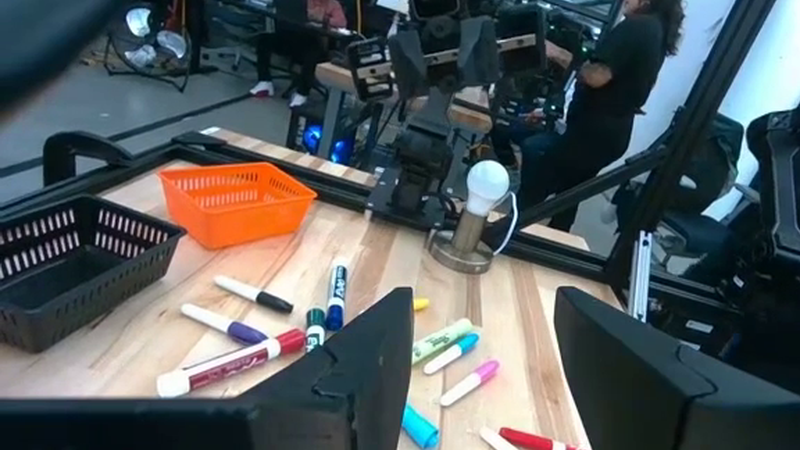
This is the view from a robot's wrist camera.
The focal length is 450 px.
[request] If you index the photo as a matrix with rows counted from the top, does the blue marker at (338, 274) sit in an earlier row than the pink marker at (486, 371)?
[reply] yes
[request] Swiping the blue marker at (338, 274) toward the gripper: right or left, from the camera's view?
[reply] right
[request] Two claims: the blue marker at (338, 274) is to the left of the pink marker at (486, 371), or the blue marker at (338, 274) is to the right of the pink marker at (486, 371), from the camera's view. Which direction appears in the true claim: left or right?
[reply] left
